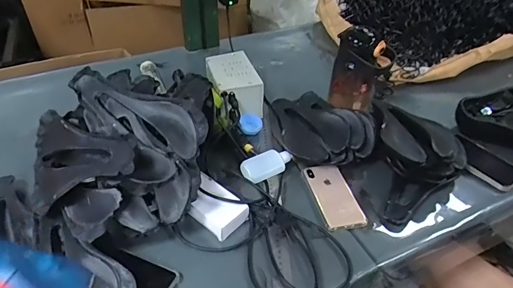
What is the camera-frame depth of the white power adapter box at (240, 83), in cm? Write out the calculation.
Edges: (221, 54), (261, 118)
Actual size parallel to the image plane ≈ 16.4 cm
Apparent size = sqrt((261 - 221)^2 + (118 - 54)^2) = 75 px
Focal length ≈ 380 px
Depth = focal length * actual size / apparent size = 380 * 16.4 / 75 = 83.1 cm
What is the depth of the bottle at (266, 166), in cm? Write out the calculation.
Edges: (242, 175), (291, 154)
Actual size parallel to the image plane ≈ 9.6 cm
Apparent size = sqrt((291 - 242)^2 + (175 - 154)^2) = 53 px
Depth = focal length * actual size / apparent size = 380 * 9.6 / 53 = 68.8 cm
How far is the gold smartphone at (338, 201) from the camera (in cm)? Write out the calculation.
Edges: (320, 166), (350, 229)
Actual size parallel to the image plane ≈ 12.0 cm
Apparent size = sqrt((350 - 320)^2 + (229 - 166)^2) = 70 px
Depth = focal length * actual size / apparent size = 380 * 12.0 / 70 = 65.1 cm
